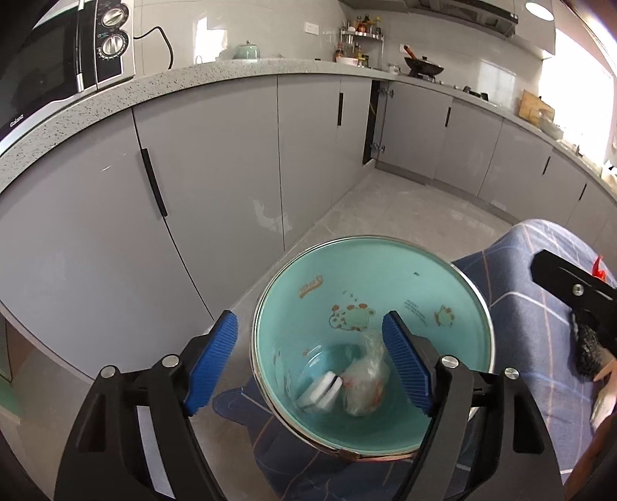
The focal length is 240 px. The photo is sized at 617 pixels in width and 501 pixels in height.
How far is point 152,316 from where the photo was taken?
470mm

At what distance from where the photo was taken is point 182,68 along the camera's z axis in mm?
270

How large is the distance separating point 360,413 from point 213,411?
55.1 cm

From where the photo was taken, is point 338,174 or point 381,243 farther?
point 338,174

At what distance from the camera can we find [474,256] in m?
0.288

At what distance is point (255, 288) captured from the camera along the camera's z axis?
873 mm

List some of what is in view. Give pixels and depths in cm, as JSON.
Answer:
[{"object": "teal bin", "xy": [385, 277], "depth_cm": 28.4}, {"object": "white sponge", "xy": [321, 391], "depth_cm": 28.2}, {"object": "crumpled plastic bag", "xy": [364, 389], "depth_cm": 27.7}]

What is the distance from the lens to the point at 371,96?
1.397m

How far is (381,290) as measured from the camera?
11.79 inches

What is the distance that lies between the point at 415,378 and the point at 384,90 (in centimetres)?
178.2

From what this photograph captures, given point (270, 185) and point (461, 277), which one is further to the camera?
point (270, 185)

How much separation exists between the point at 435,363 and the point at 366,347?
302 millimetres

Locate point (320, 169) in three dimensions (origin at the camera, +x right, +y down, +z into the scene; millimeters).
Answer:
(49, -344, 938)

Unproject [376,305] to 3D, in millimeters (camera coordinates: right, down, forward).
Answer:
(95, 74, 320)

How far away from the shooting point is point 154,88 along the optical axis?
0.823 feet

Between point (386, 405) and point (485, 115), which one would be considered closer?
point (386, 405)

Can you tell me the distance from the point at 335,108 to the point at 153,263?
0.832 m

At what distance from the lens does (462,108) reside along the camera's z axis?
1.102 m
